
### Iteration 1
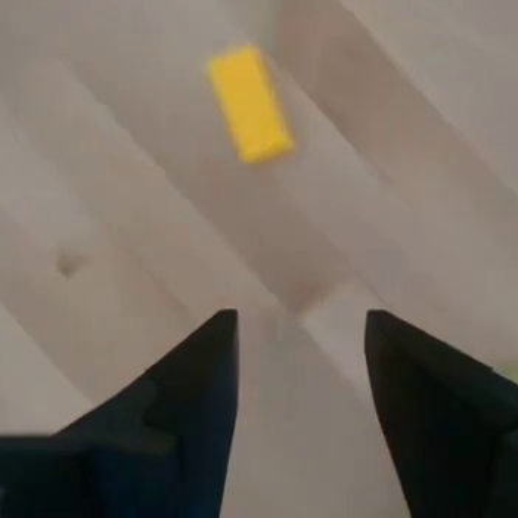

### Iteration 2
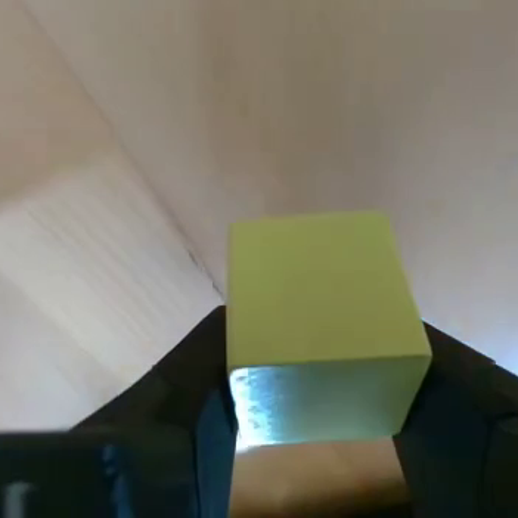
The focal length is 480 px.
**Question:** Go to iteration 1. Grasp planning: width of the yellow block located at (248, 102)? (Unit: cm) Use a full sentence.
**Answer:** In reality, the yellow block located at (248, 102) is 3.2 centimeters wide.

